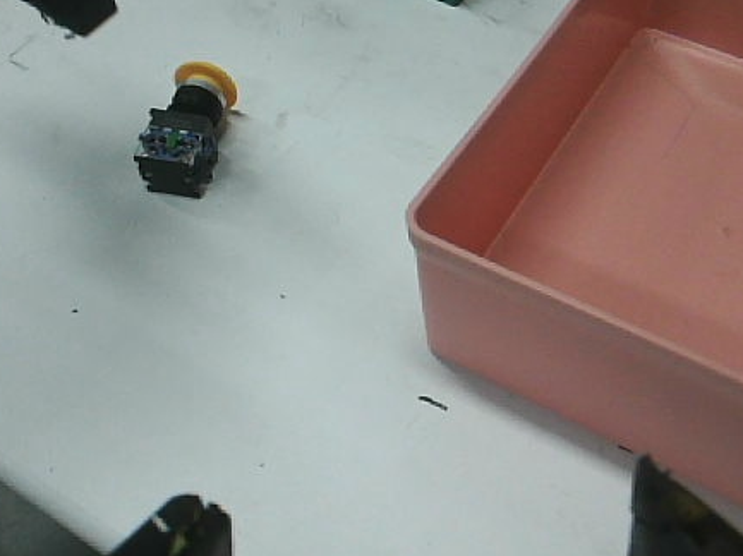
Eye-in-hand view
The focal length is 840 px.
Q: If I pad the canvas so the pink bin @ (690, 237) ends up centred, which side needs no padding, left or right?
A: Left.
Q: From the camera's view, to sweep the yellow cap @ (205, 72) away from the gripper, do you sweep to the right?
A: No.
Q: Should the operator aim the camera further left or right to frame the pink bin @ (690, 237) in the middle?
A: Right.
Q: After a vertical flip (top swapped with bottom), which half of the image would the yellow cap @ (205, 72) be in, right or left?
A: Left.
